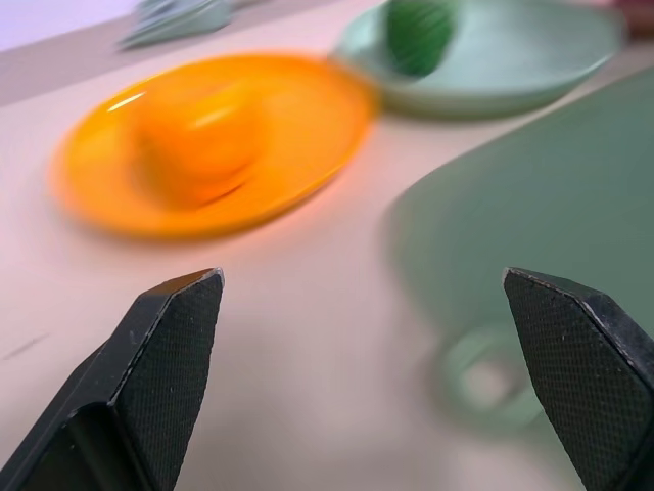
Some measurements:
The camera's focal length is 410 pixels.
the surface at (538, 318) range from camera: 3.4 inches
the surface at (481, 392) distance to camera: 5.1 inches
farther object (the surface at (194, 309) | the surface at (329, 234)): the surface at (329, 234)
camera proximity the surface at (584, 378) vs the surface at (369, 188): the surface at (584, 378)
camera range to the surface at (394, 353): 5.7 inches
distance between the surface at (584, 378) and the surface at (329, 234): 5.4 inches
